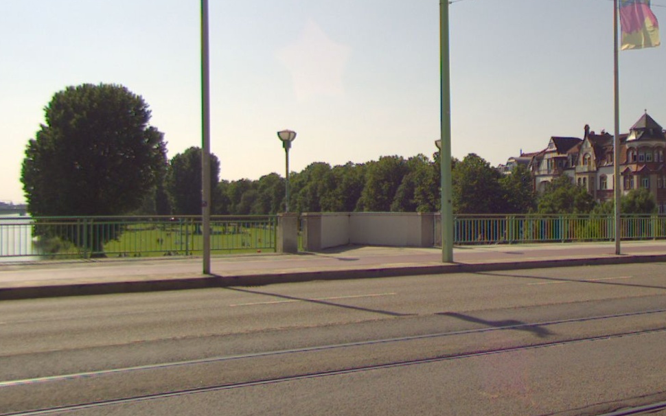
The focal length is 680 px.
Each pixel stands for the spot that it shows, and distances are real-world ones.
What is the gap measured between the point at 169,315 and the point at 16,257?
9727mm

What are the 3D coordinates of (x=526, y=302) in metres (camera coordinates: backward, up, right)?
(-8.92, -1.24, 2.63)

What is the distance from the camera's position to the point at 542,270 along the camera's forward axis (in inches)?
588

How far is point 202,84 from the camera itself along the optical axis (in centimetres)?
1483

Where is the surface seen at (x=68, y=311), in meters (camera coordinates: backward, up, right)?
(-10.44, -1.42, -3.75)

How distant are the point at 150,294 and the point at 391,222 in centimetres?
1131

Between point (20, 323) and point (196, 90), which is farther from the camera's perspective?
point (196, 90)

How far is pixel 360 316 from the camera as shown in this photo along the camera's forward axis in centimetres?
827

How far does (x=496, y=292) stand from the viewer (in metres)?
11.1

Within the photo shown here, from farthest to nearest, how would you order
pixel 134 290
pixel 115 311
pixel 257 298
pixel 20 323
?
pixel 134 290, pixel 257 298, pixel 115 311, pixel 20 323

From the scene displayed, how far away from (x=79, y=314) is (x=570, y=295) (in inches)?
275

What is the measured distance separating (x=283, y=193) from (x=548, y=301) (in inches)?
482

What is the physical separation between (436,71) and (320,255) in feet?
17.9

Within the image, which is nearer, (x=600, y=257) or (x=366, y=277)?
(x=366, y=277)

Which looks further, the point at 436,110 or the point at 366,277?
the point at 436,110

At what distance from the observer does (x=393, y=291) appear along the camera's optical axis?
37.8 feet

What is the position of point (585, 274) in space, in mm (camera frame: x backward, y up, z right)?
(-13873, -1365, 5392)

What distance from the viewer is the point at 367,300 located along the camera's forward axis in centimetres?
1057

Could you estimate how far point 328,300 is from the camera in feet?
35.4

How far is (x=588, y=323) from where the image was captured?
7.40 m

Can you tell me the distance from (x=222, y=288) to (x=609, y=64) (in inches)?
521

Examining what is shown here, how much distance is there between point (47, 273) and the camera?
14.1m

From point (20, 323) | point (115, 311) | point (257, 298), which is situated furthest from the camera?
point (257, 298)
